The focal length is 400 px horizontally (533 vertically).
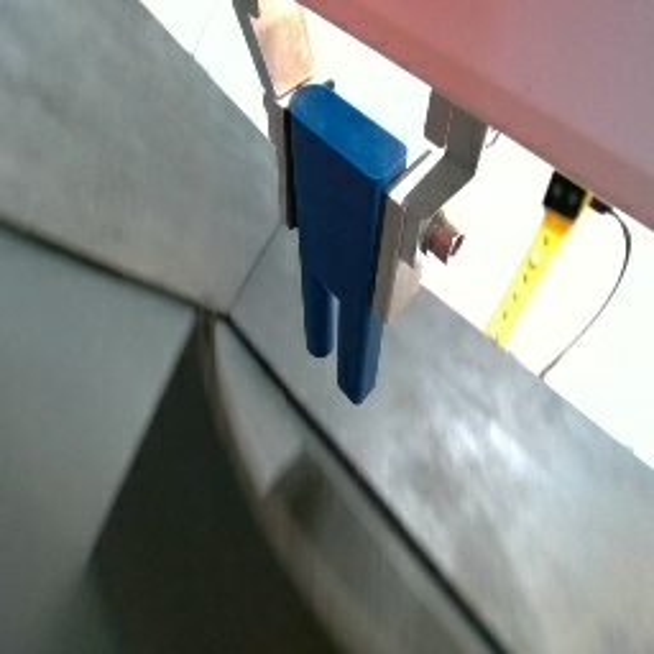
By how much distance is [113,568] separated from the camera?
12.6 centimetres

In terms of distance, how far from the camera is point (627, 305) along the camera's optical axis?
0.579m

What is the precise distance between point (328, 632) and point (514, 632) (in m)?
0.241

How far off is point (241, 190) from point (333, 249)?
0.365 m

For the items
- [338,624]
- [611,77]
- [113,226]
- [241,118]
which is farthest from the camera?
[241,118]

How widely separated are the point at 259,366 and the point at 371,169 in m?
0.308

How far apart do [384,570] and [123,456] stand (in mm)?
123

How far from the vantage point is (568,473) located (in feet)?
1.087

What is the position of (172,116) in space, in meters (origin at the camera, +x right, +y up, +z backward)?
(-0.144, 0.157, -0.388)

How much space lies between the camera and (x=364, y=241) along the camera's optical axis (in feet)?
0.391

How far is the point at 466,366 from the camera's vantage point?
39.5 cm

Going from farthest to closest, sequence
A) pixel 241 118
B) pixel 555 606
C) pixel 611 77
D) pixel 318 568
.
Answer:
pixel 241 118, pixel 555 606, pixel 318 568, pixel 611 77

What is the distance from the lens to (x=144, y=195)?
1.147ft

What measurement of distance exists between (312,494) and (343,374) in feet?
0.188

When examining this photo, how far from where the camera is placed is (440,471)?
1.078 ft

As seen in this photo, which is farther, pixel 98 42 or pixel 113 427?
pixel 98 42

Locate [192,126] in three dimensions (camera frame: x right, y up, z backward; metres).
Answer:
(-0.131, 0.158, -0.412)

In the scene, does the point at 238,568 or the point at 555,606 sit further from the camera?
the point at 555,606

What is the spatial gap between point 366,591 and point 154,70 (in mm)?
382

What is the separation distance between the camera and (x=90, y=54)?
32.0cm

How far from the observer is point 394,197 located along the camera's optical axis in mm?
105

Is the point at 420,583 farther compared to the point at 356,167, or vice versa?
the point at 420,583

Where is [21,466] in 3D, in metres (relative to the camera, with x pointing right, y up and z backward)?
(-0.106, -0.036, -0.141)
